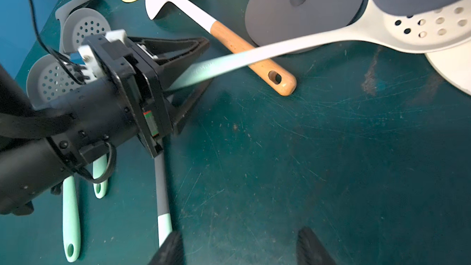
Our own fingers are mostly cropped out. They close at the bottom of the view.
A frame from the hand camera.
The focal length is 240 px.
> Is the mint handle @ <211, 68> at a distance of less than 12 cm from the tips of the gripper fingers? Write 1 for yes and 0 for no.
0
